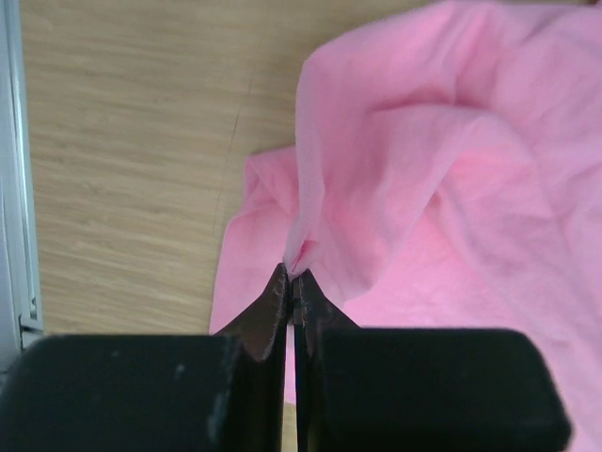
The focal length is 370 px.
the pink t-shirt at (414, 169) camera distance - 0.228m.
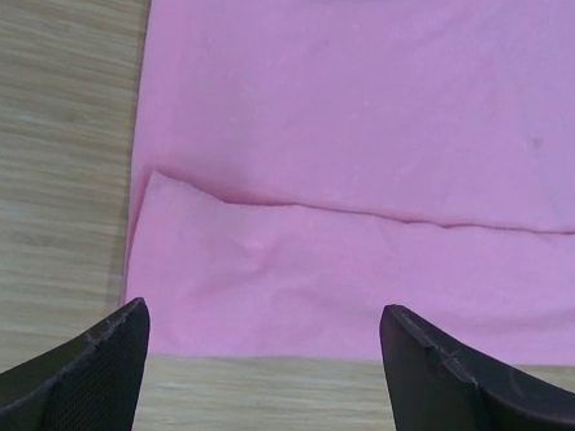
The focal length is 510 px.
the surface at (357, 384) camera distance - 0.338m.
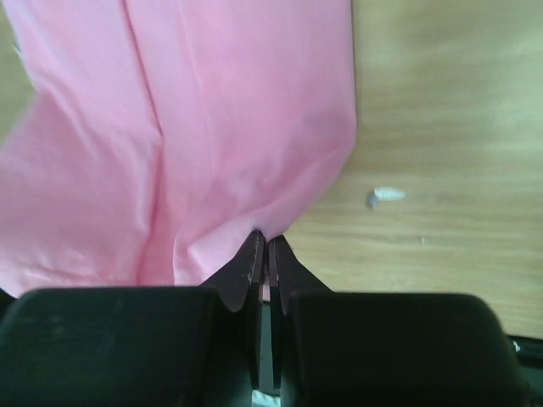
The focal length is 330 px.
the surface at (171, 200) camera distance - 0.237m.
